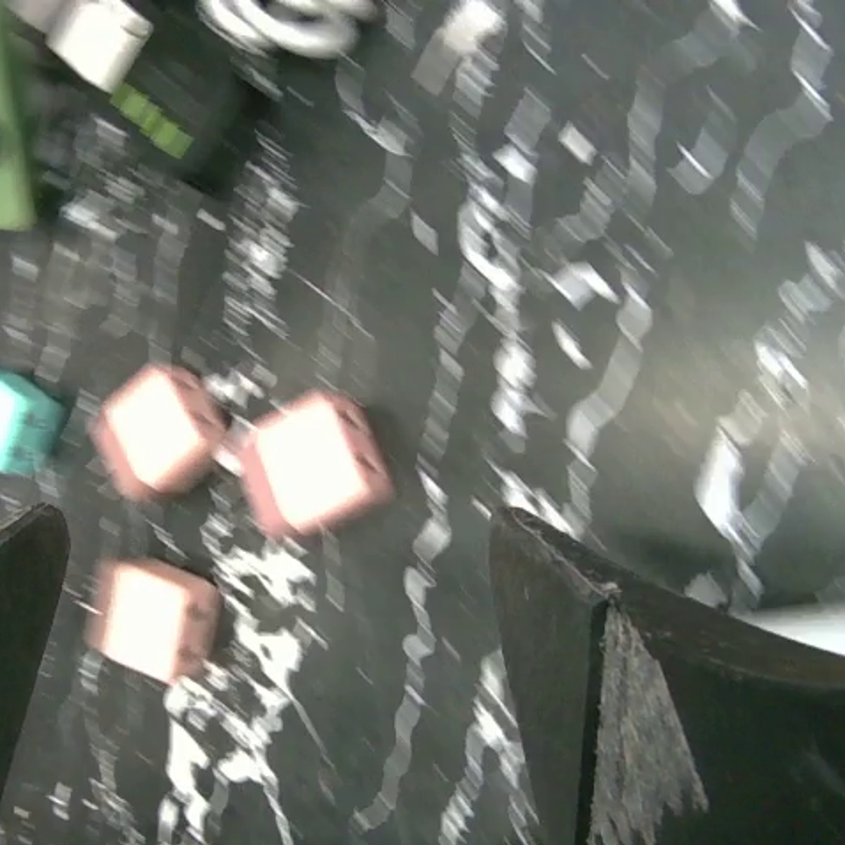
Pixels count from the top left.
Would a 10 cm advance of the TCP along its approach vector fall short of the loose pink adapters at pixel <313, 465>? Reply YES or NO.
NO
